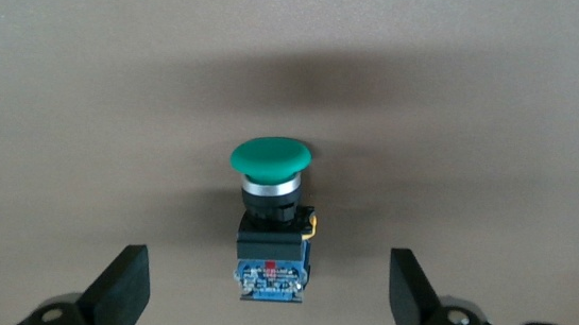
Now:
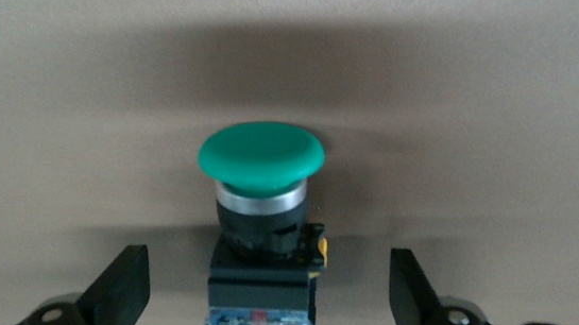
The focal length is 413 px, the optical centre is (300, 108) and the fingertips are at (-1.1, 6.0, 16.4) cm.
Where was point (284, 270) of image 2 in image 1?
[286, 233]
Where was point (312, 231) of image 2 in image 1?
[306, 210]
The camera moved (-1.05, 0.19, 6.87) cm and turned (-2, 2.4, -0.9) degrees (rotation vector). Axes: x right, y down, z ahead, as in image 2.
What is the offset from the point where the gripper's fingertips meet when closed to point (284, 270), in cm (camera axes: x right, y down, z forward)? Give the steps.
Match in image 1: (286, 233)
Lens distortion: small
Without the rotation = (286, 233) rotated by (2, -2.4, 0.9) degrees = (267, 217)
Parallax in y = 217 − 270 = -53 px
Pixels from centre = 217 − 108 = 109 px
Depth = (focal length × move down − pixels from centre × move ahead) / parallax = (413 × 0.19 − 109 × 6.87) / (-53) = (78.47 − 748.83) / (-53) = -670.36 / (-53) = 12.6 cm
Right of the camera = (x − centre x) × depth / focal length = (284 − 300) × 12.6 / 413 = -0.5 cm
Down from the camera = (y − centre y) × depth / focal length = (270 − 108) × 12.6 / 413 = 4.9 cm
From the fingertips = (right, down, depth) − fingertips = (-0.5, 4.9, 12.6) − (-1.1, 6.0, 16.4) = (0.6, -1.1, -3.8) cm
Between the fingers? maybe
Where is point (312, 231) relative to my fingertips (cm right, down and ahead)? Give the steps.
Match in image 1: (306, 210)
Lens distortion: small
Without the rotation = (306, 210) rotated by (2, -2.4, 0.9) degrees = (287, 195)
Parallax in y = 195 − 231 = -36 px
Pixels from centre = 195 − 108 = 87 px
Depth = (focal length × move down − pixels from centre × move ahead) / parallax = (413 × 0.19 − 87 × 6.87) / (-36) = (78.47 − 597.69) / (-36) = -519.22 / (-36) = 14.4 cm
Right of the camera = (x − centre x) × depth / focal length = (312 − 300) × 14.4 / 413 = 0.4 cm
Down from the camera = (y − centre y) × depth / focal length = (231 − 108) × 14.4 / 413 = 4.3 cm
From the fingertips = (right, down, depth) − fingertips = (0.4, 4.3, 14.4) − (-1.1, 6.0, 16.4) = (1.5, -1.7, -2.0) cm
Between the fingers? no
